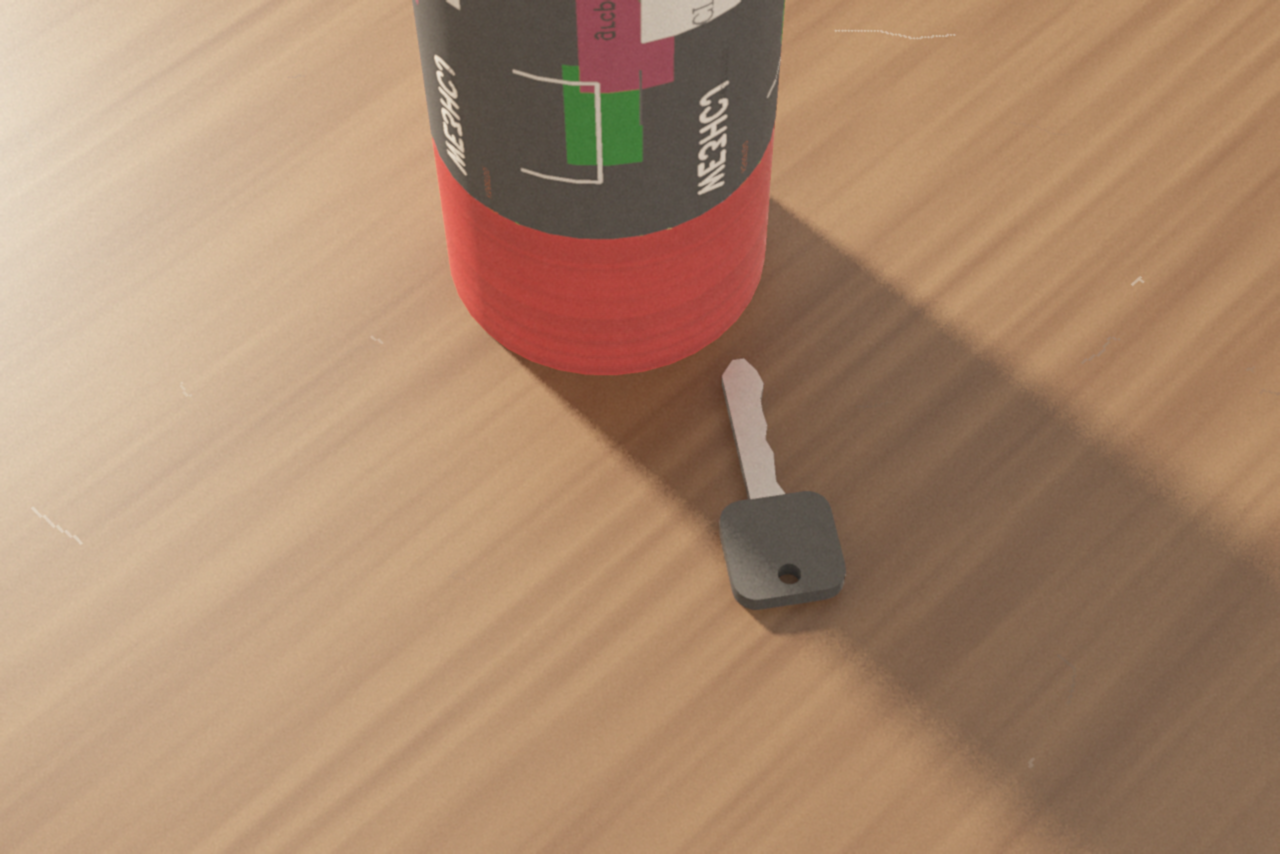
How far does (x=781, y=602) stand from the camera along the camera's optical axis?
33.6cm

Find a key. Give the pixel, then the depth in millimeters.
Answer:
(773, 516), 342 millimeters

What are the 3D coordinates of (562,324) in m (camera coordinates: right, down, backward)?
(-0.014, -0.018, -0.351)

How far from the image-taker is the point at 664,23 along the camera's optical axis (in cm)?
28.9

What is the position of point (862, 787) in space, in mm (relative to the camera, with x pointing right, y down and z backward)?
(36, 58, -320)

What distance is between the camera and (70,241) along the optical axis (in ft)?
1.247

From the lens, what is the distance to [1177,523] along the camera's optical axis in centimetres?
34.6

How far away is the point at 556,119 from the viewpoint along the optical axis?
30.5cm

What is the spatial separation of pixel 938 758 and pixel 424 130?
0.161 m

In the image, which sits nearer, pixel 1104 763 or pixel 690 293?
pixel 1104 763

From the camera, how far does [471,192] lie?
33.3 cm

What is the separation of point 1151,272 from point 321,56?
0.170 meters

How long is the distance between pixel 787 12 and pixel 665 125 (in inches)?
4.45

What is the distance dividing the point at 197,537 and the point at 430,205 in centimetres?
8.2

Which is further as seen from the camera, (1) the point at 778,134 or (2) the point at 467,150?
(1) the point at 778,134

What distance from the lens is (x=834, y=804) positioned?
1.044ft

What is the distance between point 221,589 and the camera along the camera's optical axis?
340 mm

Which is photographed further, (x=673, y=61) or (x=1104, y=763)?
(x=1104, y=763)
